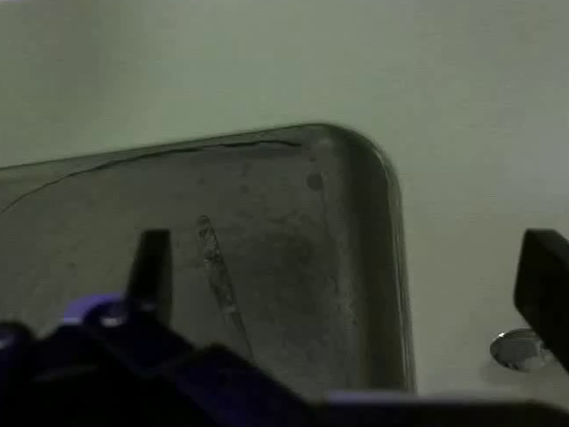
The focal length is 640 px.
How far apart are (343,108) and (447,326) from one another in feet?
0.536

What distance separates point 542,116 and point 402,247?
114mm

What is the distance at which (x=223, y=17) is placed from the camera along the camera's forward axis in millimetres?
361

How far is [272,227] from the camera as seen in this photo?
0.547 meters

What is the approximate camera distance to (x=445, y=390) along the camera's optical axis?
454 millimetres

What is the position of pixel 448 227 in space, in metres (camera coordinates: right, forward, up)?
(0.102, 0.416, -0.008)

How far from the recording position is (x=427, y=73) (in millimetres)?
384

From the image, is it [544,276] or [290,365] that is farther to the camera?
[290,365]

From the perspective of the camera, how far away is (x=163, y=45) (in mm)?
363

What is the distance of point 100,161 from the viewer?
391 millimetres

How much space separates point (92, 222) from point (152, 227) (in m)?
0.053

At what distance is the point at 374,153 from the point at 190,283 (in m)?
0.249

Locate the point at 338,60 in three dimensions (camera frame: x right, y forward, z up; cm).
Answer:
(3.1, 37.7, 9.0)

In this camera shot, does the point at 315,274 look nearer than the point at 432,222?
No

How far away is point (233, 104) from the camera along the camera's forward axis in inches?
14.90

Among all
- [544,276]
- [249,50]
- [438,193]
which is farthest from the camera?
[438,193]

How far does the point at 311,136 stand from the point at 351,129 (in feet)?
0.089

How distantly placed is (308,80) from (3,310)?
377 millimetres

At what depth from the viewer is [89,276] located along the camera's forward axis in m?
0.570

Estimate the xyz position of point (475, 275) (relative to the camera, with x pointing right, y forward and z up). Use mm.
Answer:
(121, 428, -39)

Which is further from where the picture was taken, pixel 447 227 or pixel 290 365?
pixel 290 365

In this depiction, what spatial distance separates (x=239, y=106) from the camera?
14.93 inches

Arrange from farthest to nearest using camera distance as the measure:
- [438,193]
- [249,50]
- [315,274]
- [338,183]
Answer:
[315,274] > [338,183] > [438,193] > [249,50]
